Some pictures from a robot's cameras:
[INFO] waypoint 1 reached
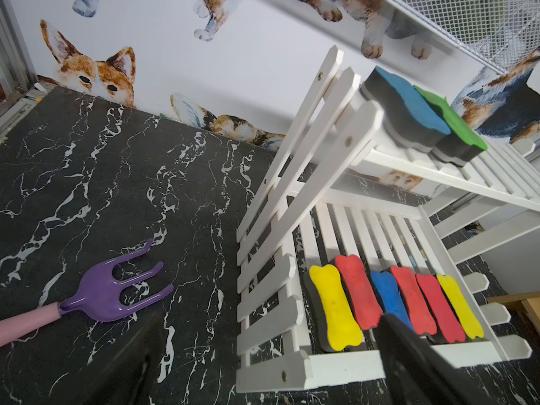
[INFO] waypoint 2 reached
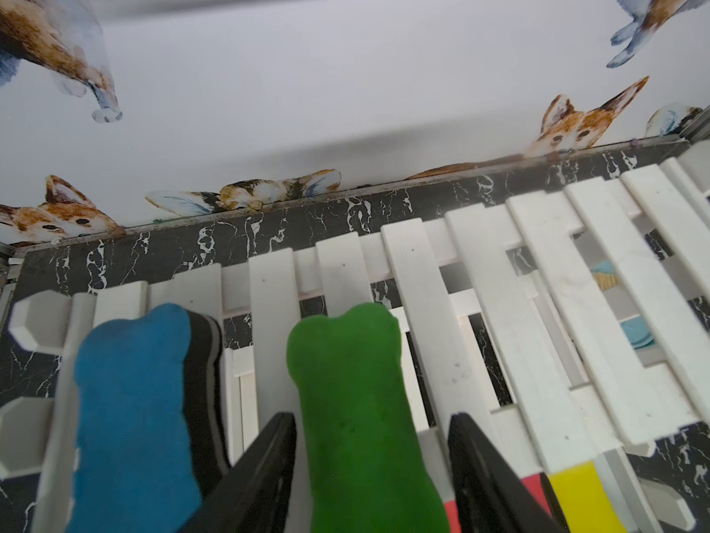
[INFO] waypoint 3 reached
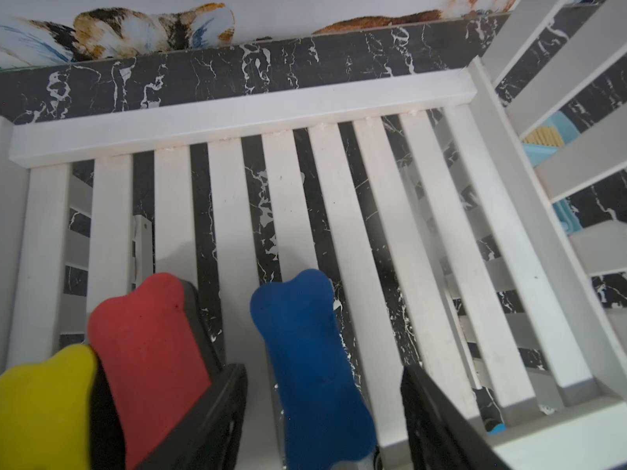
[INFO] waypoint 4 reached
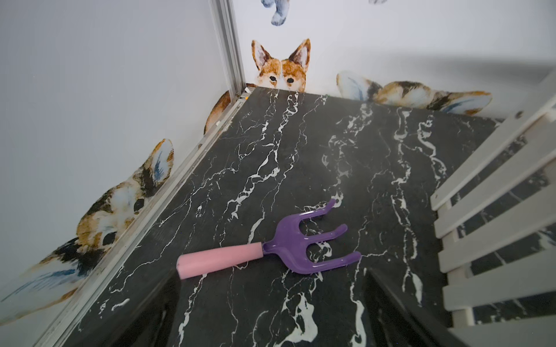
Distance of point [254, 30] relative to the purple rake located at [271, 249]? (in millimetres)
437

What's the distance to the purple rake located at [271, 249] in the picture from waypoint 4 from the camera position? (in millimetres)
238

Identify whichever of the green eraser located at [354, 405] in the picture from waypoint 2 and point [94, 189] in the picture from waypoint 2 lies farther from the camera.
point [94, 189] in the picture from waypoint 2

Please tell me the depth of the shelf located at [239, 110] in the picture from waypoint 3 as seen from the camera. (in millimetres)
153

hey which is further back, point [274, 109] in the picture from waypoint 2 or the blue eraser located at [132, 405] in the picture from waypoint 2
point [274, 109] in the picture from waypoint 2

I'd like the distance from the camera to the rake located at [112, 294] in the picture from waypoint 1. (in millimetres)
275

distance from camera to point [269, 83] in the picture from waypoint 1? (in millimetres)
466

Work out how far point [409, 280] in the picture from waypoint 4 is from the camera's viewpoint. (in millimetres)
218

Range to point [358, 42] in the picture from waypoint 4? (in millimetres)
388

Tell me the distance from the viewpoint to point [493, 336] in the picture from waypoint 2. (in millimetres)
115

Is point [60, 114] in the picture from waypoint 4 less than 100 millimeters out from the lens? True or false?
False

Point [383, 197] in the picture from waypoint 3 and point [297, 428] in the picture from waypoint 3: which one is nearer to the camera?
point [297, 428] in the picture from waypoint 3

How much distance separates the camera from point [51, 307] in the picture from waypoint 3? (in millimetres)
129

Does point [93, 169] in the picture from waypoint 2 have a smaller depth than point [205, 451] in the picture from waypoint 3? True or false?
False

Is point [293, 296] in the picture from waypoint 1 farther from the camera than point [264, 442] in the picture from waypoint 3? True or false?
True

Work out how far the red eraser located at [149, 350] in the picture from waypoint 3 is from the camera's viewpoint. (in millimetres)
107

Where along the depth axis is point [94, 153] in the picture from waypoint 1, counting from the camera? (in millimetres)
378

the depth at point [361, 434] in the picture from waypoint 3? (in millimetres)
100

